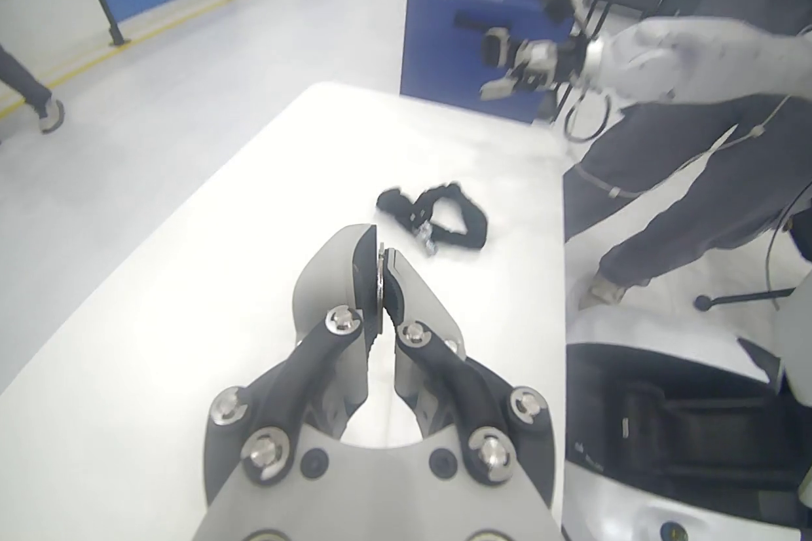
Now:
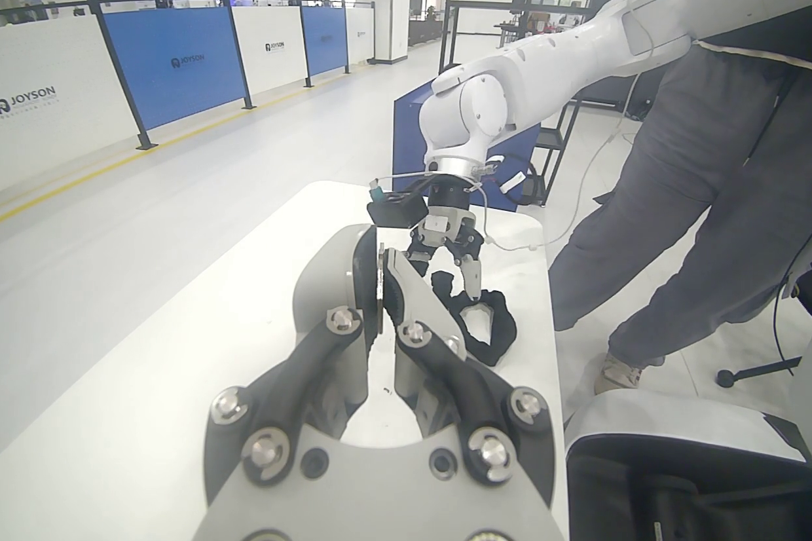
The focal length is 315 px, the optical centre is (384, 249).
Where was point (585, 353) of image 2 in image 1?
[575, 272]
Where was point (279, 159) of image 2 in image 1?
[268, 58]
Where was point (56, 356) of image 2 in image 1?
[61, 268]
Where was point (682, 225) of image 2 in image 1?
[699, 151]
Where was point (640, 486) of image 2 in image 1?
[613, 388]
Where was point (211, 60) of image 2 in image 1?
out of view
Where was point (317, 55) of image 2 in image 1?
out of view
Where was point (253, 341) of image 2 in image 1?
[269, 250]
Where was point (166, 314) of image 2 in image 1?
[176, 222]
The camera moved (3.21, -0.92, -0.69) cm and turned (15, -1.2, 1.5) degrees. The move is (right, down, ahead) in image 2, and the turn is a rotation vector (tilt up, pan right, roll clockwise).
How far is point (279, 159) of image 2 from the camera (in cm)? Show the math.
In image 1: (268, 58)
Lens distortion: small
Corrected for the turn = (268, 58) rotated by (-15, 1.2, -1.5) degrees = (284, 161)
Shift in x = 284 - 279 = 5 px, too small to triangulate
Depth ≈ 262.5 cm
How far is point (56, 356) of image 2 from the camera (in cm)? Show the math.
In image 1: (61, 268)
Lens distortion: too large to triangulate
Depth ≈ 110.1 cm
